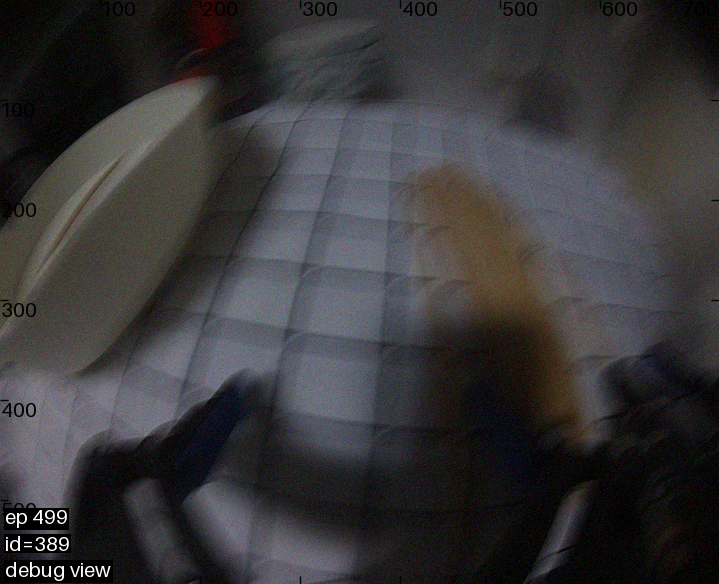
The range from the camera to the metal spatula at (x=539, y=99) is 194 mm.
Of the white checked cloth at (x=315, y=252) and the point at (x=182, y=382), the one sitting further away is the white checked cloth at (x=315, y=252).
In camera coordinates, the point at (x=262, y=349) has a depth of 128 mm.
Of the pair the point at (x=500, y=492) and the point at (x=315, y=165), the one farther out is the point at (x=315, y=165).
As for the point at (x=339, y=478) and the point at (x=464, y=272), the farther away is the point at (x=464, y=272).
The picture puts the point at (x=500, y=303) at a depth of 139 mm.
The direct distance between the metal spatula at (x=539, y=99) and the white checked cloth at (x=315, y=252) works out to 300 mm.
